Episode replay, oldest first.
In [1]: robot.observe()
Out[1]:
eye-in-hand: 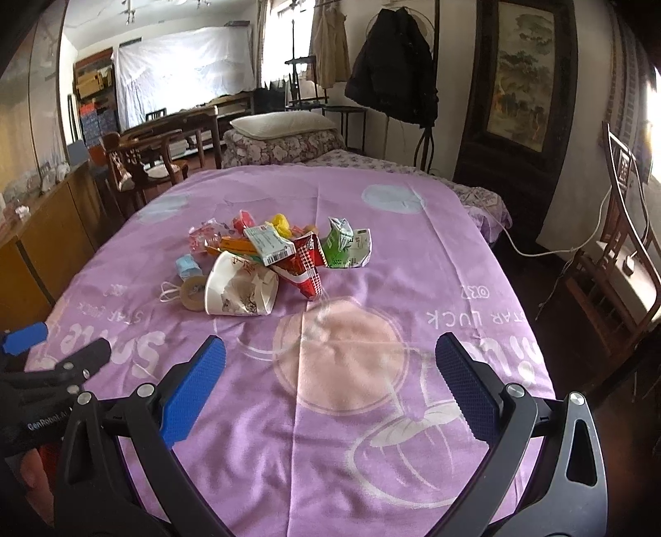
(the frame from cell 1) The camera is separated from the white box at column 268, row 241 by 13 inches.
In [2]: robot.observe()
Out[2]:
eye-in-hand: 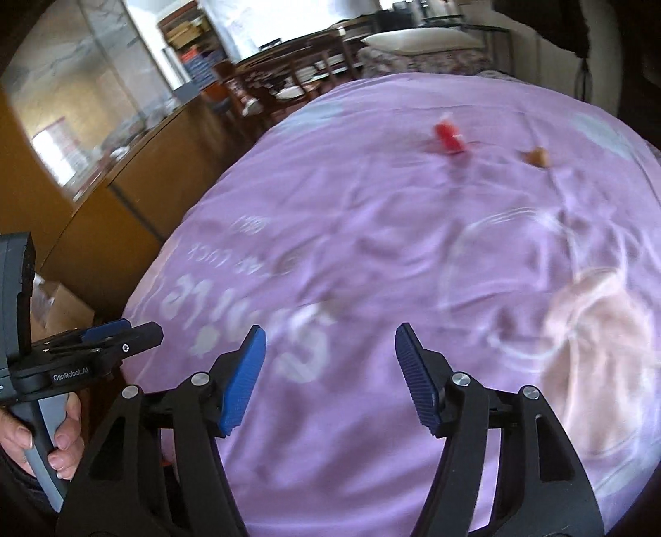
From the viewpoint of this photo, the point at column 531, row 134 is 10 inches away.
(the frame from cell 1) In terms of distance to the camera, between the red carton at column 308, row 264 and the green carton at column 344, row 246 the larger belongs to the green carton.
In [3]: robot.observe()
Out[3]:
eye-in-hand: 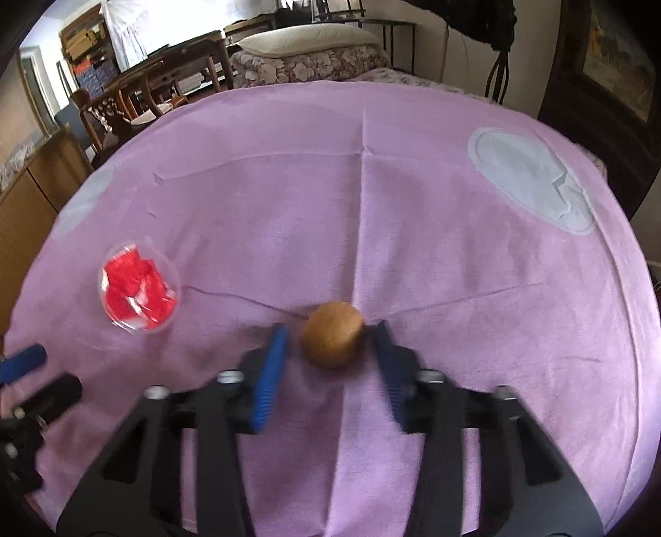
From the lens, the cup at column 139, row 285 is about 5 inches away.
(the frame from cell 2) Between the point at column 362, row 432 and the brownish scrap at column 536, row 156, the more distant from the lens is the brownish scrap at column 536, row 156.
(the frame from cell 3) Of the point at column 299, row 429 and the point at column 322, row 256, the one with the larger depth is the point at column 322, row 256.
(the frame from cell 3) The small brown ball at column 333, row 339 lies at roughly 4 inches from the camera.
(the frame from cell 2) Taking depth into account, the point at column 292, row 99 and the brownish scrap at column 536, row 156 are 48 inches apart.
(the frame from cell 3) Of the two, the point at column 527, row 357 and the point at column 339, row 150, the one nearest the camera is the point at column 527, row 357.
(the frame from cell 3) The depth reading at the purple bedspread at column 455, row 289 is 5 inches.
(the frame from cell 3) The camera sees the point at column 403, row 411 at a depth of 3 inches.
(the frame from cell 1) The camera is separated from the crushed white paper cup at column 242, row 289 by 12 inches.
